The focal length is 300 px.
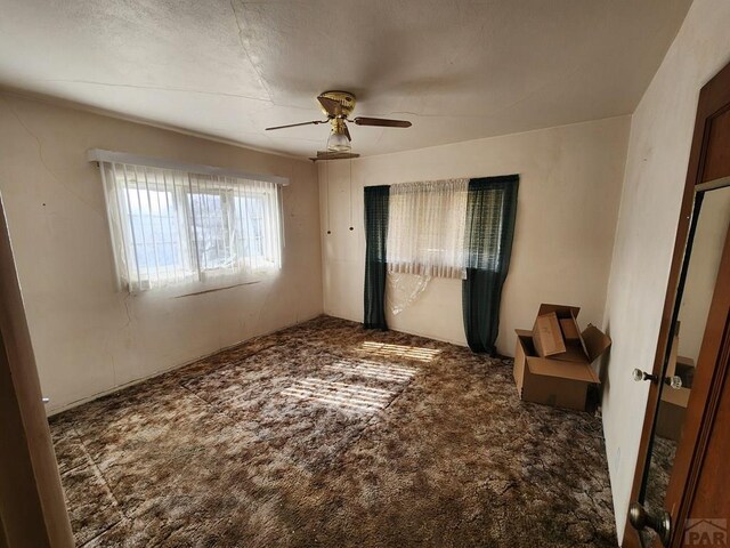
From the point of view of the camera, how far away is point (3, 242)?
435 mm

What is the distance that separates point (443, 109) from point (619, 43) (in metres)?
1.03

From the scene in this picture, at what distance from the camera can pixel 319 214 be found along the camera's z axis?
14.2ft

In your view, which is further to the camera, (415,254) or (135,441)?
(415,254)

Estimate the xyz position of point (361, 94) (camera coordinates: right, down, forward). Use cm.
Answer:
(-3, -118, 197)

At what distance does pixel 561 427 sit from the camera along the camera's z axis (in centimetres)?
210

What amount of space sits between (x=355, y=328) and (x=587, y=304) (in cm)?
258

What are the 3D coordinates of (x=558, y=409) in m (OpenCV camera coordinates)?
(1.48, 1.03, 2.30)

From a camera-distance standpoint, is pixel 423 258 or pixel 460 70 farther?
pixel 423 258

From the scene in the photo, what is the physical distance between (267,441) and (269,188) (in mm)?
2714

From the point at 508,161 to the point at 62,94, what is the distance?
349 cm

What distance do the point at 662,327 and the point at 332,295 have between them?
376 cm

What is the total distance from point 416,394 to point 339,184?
111 inches

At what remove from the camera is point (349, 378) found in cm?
278

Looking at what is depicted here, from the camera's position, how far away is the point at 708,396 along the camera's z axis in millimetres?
664

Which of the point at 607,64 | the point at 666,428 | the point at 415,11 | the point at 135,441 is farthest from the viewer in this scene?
the point at 135,441

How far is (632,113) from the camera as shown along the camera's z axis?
2301 mm

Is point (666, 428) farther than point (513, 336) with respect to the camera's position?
No

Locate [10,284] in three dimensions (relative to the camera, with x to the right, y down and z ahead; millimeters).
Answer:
(-512, 16, 435)

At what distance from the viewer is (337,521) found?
1.46 metres

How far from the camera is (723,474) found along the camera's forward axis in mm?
585

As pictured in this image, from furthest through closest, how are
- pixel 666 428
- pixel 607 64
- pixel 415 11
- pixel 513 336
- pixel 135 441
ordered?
pixel 513 336
pixel 135 441
pixel 607 64
pixel 415 11
pixel 666 428

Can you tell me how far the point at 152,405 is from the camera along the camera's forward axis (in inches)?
93.3
